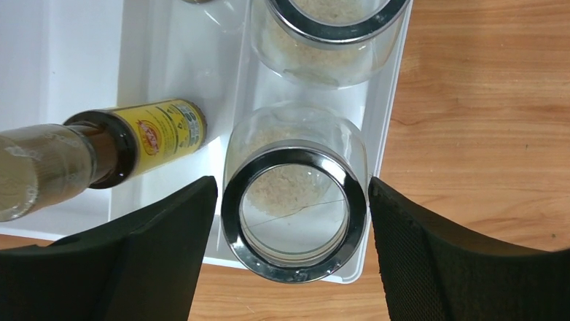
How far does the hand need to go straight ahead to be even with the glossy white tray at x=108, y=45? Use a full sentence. Looking down the gripper's axis, the fingertips are behind the glossy white tray at x=108, y=45 by 13 cm.
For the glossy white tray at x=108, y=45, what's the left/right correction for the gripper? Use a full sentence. To be in line with the glossy white tray at x=108, y=45, the fingertips should slide 14 cm to the left.
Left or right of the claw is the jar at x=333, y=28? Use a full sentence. The side of the gripper that the jar at x=333, y=28 is on is the right.
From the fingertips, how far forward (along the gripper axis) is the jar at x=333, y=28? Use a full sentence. The approach-axis offset between the TCP and the jar at x=333, y=28 is 4 cm.
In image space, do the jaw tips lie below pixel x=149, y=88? Yes.
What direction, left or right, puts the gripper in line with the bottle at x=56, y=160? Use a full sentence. In this image, the bottle at x=56, y=160 sits on the gripper's left.
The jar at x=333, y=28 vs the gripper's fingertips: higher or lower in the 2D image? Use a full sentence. The jar at x=333, y=28 is higher in the 2D image.
